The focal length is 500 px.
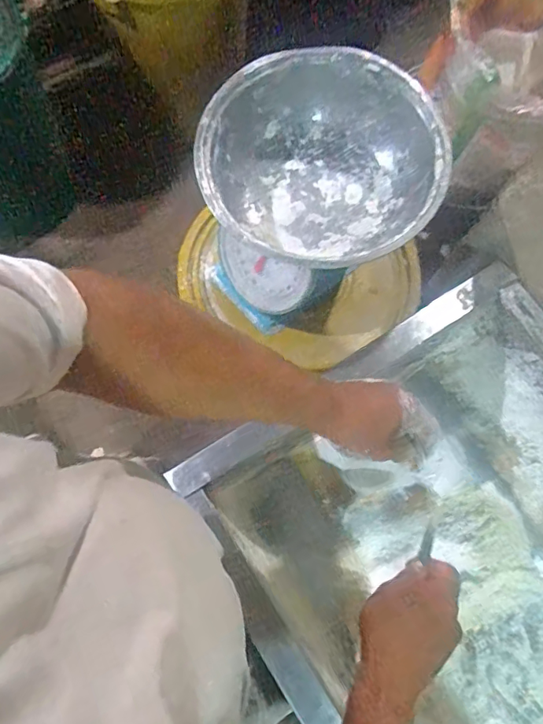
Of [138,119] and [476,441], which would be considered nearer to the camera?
[476,441]

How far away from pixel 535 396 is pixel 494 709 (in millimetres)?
496

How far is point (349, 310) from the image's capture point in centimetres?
92.5

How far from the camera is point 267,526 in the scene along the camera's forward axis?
0.747 m

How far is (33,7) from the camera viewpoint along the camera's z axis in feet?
4.425

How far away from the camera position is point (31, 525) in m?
0.214

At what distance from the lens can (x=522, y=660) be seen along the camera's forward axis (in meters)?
0.797

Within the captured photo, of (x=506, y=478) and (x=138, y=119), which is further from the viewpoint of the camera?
(x=138, y=119)

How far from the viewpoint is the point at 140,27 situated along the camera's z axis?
124.5 cm

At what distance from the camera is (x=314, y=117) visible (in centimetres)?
69.3

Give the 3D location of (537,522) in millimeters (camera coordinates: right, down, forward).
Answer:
(423, 256, 799)

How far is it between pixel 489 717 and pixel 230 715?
25.43 inches

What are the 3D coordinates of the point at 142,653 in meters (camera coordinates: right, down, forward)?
(-0.070, 0.159, 0.275)

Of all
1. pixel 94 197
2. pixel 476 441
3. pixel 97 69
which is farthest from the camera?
pixel 94 197

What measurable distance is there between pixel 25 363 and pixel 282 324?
2.136 ft

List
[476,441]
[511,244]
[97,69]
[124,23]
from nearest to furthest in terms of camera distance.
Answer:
[511,244] → [476,441] → [124,23] → [97,69]

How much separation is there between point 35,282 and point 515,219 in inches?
23.21

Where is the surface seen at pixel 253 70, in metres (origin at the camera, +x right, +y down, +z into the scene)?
(-0.022, -0.367, 0.633)

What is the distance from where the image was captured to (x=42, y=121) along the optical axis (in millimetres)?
1405

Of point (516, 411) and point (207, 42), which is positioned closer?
point (516, 411)

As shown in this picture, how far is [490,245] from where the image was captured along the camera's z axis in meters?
0.688

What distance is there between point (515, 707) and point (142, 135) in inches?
65.61

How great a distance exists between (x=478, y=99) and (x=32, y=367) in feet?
2.804
